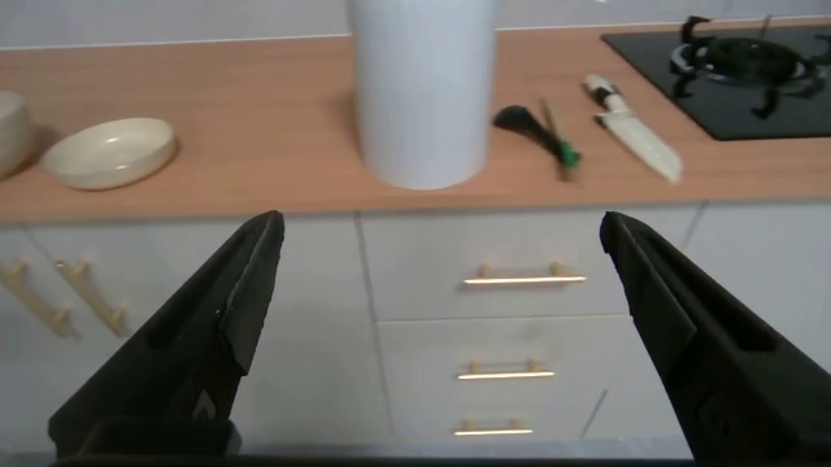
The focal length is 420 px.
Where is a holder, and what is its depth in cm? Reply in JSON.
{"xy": [422, 84], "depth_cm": 36.8}
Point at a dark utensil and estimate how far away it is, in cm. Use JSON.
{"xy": [539, 127], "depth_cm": 49.3}
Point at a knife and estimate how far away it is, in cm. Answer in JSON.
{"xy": [632, 126], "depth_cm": 50.5}
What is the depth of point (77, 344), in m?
0.65
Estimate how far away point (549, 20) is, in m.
0.84
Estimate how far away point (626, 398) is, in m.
0.76
